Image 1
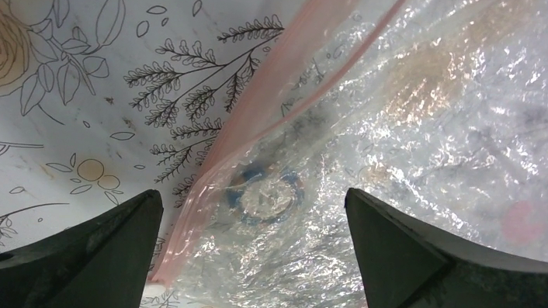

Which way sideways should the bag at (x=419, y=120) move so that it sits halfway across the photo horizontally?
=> Left.
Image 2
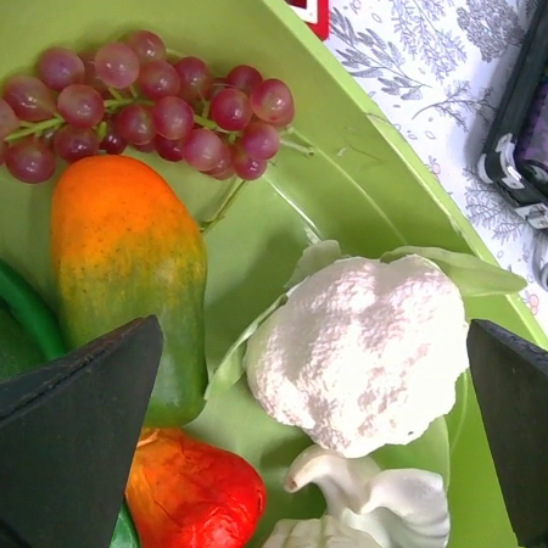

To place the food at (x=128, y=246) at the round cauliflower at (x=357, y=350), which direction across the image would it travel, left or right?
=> Right.
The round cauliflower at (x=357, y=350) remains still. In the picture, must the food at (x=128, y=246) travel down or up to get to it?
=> Down.
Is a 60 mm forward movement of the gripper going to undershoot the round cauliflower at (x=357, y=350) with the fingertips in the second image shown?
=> No.
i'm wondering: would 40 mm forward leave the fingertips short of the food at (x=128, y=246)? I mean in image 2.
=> Yes.
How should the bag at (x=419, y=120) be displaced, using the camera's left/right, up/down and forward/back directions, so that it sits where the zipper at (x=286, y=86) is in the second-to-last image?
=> Left 68 mm; up 13 mm; back 21 mm.
